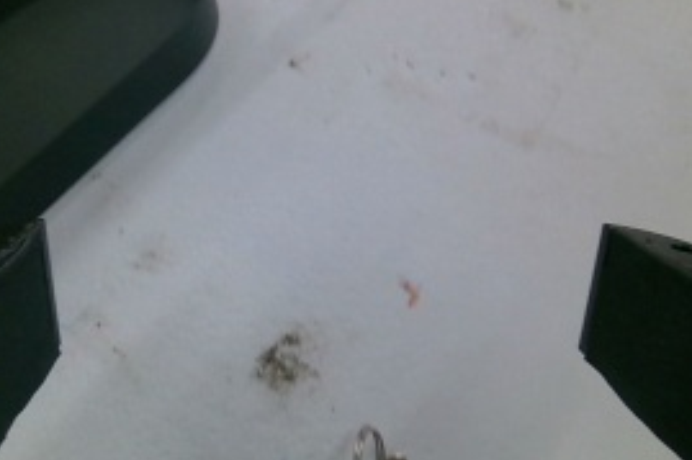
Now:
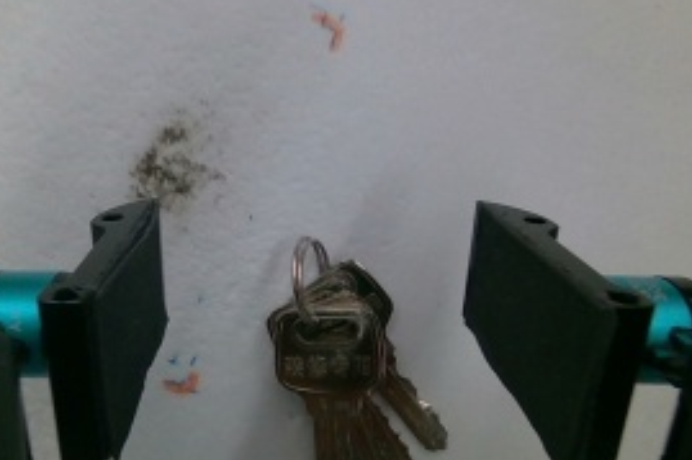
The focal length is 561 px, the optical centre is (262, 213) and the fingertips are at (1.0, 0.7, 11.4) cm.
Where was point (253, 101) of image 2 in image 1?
[349, 329]
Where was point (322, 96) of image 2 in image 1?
[398, 335]
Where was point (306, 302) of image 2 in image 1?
out of view
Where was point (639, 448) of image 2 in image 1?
out of view
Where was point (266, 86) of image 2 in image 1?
[360, 321]
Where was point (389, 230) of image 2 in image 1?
[435, 442]
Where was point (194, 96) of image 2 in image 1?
[310, 317]
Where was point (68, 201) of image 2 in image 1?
[210, 369]
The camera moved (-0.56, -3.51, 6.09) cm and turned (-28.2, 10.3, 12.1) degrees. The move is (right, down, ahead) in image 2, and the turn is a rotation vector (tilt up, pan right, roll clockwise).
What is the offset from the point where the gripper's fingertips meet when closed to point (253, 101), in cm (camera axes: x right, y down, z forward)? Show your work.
Same point in image 1: (349, 329)
Lens distortion: small
Without the rotation = (349, 329) rotated by (28.2, -10.3, -12.1) degrees = (240, 38)
Disparity in y = 38 - 101 = -63 px
Pixels from centre = 38 - 213 = -175 px
Depth = (focal length × move down - pixels from centre × move ahead) / disparity = (561 × (-3.51) - (-175) × 6.09) / (-63) = (-1969.11 - (-1065.75)) / (-63) = -903.36 / (-63) = 14.3 cm
Right of the camera = (x - centre x) × depth / focal length = (253 - 262) × 14.3 / 561 = -0.2 cm
Down from the camera = (y - centre y) × depth / focal length = (101 - 213) × 14.3 / 561 = -2.9 cm
Offset = (right, down, depth) - fingertips = (-0.2, -2.9, 14.3) - (1.0, 0.7, 11.4) = (-1.2, -3.6, 2.9) cm
If I closed now, would that point be between the fingertips? no
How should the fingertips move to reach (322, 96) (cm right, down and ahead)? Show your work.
Same point in image 1: (398, 335)
Lens distortion: small
Without the rotation = (398, 335) rotated by (28.2, -10.3, -12.1) degrees = (288, 34)
Disparity in y = 34 - 96 = -62 px
Pixels from centre = 34 - 213 = -179 px
Depth = (focal length × move down - pixels from centre × move ahead) / disparity = (561 × (-3.51) - (-179) × 6.09) / (-62) = (-1969.11 - (-1090.11)) / (-62) = -879 / (-62) = 14.2 cm
Right of the camera = (x - centre x) × depth / focal length = (322 - 262) × 14.2 / 561 = 1.5 cm
Down from the camera = (y - centre y) × depth / focal length = (96 - 213) × 14.2 / 561 = -3.0 cm
Offset = (right, down, depth) - fingertips = (1.5, -3.0, 14.2) - (1.0, 0.7, 11.4) = (0.5, -3.7, 2.8) cm
If I closed now, would that point be between the fingertips? no
